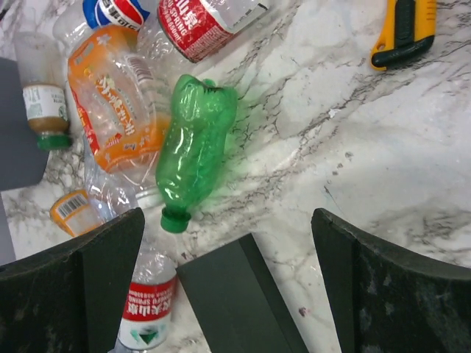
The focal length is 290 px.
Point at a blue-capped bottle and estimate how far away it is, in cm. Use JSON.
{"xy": [87, 15], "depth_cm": 31.2}
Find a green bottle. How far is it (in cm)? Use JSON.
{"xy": [203, 107], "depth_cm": 24.4}
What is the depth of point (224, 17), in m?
0.239
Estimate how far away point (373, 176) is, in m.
0.229
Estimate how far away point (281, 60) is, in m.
0.260
